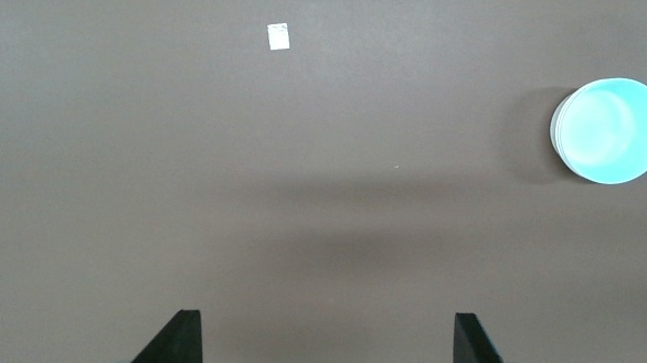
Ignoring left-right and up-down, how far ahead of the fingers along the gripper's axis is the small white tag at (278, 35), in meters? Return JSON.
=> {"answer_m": 0.378}
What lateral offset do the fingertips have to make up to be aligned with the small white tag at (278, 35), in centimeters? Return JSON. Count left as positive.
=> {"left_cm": 8.6}
